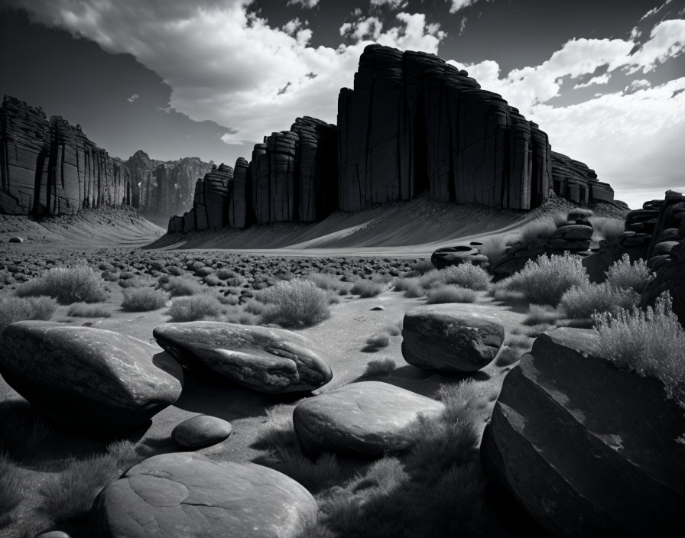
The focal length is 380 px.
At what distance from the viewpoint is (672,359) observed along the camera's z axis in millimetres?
2717

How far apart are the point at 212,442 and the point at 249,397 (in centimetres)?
107

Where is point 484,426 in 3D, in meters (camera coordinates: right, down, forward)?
(1.53, 1.71, 4.07)

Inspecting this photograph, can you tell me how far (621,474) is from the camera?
2.33 m

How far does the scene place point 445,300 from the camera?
31.7ft

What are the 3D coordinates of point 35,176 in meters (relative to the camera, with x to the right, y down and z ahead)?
(-56.54, -16.97, 69.38)

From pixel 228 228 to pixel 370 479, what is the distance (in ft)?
190

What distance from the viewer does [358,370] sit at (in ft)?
19.8

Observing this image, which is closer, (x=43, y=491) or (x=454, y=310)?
(x=43, y=491)

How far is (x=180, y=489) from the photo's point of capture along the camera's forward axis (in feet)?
8.91

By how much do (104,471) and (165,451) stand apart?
59cm

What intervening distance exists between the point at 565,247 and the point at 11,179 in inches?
3325

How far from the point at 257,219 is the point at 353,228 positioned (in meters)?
18.3

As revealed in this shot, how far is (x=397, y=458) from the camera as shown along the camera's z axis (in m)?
3.58

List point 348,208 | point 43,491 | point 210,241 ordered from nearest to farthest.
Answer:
point 43,491 < point 348,208 < point 210,241

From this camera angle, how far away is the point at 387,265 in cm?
1714

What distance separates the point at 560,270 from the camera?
29.7 feet

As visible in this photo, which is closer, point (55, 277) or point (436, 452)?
point (436, 452)

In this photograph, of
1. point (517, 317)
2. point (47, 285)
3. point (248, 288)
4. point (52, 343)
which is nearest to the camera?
point (52, 343)

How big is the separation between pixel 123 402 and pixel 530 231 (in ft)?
48.6

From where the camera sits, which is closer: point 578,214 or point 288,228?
point 578,214

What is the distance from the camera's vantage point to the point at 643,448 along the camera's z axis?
2.41 meters

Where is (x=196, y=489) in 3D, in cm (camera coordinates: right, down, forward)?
(-106, 159, 272)
